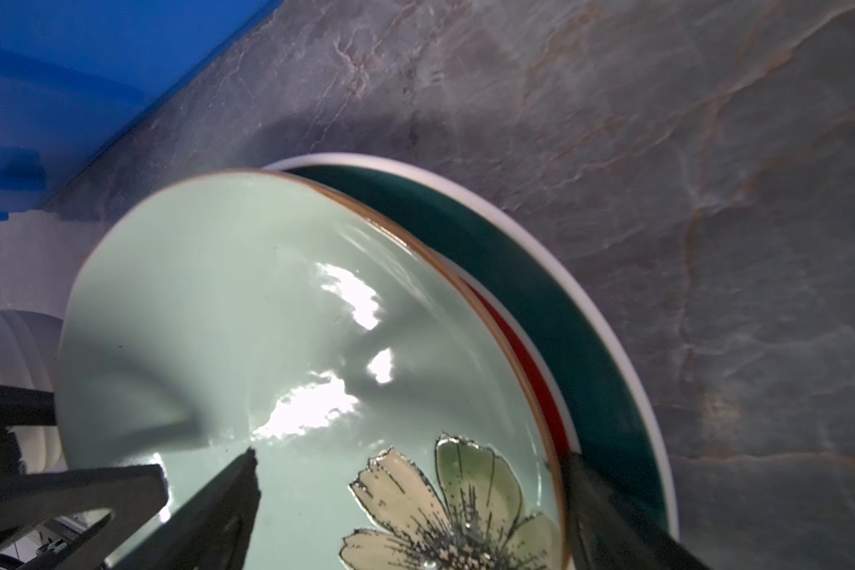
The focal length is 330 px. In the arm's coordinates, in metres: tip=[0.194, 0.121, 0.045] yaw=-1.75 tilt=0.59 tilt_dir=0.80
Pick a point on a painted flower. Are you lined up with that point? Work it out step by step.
Painted flower: at (463, 541)
Going straight down, the gripper lands at: (427, 442)
Offset right in the image ≈ 0.013 m
Offset up in the image ≈ -0.028 m
Image right, in the arm's axes = (cos(yaw), sin(yaw)) = (cos(-1.75), sin(-1.75)) = (-0.178, -0.984)
Image up, in the arm's axes = (-sin(yaw), cos(yaw)) = (0.984, -0.178)
Move = offset right * image right + offset up * image up = 0.013 * (-0.178, -0.984) + (-0.028) * (0.984, -0.178) = (-0.030, -0.008) m
Target = tip + move = (0.194, 0.121) + (-0.030, -0.008) = (0.164, 0.113) m
Distance to move = sqrt((-0.030)^2 + (-0.008)^2) = 0.031 m
Lined up (within 0.02 m)? 0.031 >= 0.02, so no
